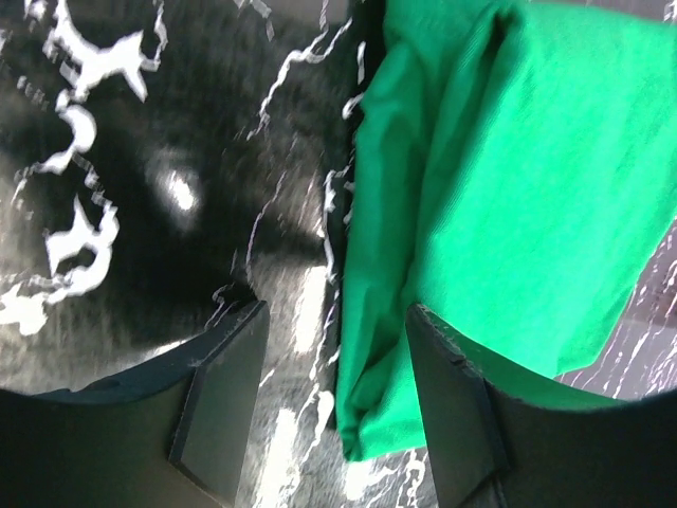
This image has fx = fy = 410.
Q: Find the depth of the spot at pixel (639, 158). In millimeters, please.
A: 199 millimeters.
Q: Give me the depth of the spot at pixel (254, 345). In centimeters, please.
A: 13.2 centimeters.
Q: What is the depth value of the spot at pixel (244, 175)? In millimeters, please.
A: 130 millimeters.
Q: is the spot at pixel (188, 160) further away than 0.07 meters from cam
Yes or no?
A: Yes.
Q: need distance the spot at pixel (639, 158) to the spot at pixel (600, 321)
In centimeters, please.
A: 12.3 centimeters.
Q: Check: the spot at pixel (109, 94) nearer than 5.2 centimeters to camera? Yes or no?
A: No.
